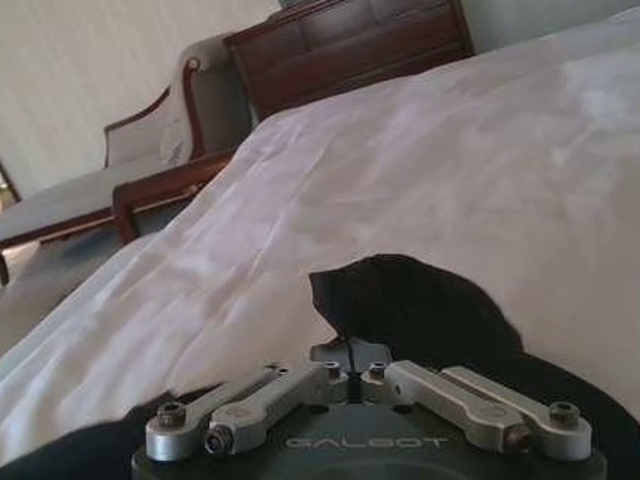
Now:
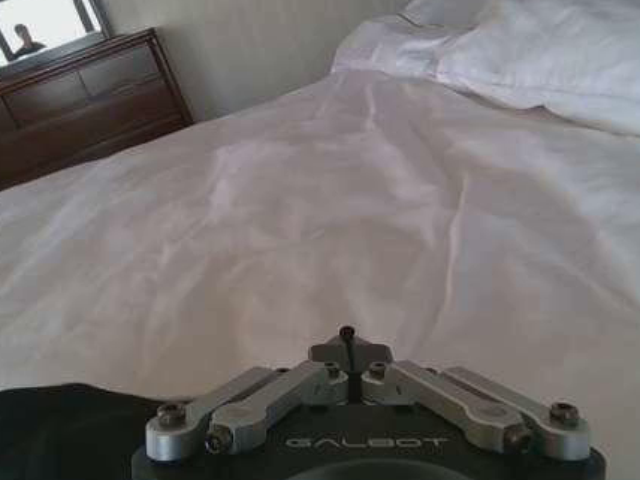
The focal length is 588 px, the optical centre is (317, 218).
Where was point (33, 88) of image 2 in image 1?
[326, 12]
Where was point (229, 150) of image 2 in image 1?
[583, 63]
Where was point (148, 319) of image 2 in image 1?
[566, 213]
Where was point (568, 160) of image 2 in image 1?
out of view
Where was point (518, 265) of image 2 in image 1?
out of view
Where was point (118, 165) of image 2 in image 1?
[443, 78]
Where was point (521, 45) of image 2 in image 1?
out of view
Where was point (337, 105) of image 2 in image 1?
out of view
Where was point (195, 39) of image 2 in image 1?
out of view
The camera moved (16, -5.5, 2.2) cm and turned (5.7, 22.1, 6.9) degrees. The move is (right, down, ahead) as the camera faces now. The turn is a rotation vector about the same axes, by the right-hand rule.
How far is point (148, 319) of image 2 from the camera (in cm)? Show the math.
In image 1: (566, 213)
Lens distortion: small
With the camera's turn undone = (566, 213) rotated by (-5.7, -22.1, -6.9) degrees = (328, 256)
Disparity in x = 328 − 148 = 180 px
Pixels from centre = 328 − 317 = 11 px
Depth = (focal length × move right − pixels from centre × move ahead) / disparity = (588 × 16 − 11 × 2.2) / 180 = (9408 − 24.2) / 180 = 9383.8 / 180 = 52.1 cm
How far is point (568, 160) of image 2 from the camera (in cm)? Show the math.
In image 1: out of view, so can't triangulate
Depth by eye ≈ 52.3 cm
